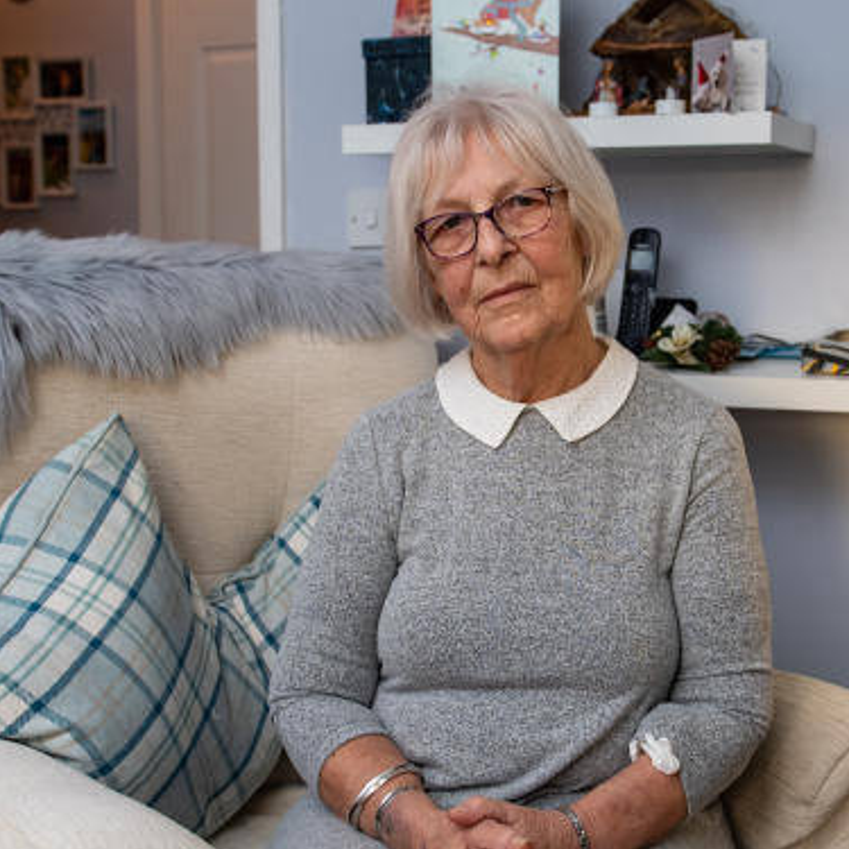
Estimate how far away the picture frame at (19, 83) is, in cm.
448.4
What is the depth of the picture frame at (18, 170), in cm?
452.0
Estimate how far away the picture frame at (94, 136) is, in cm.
435.9
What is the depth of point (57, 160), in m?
4.434
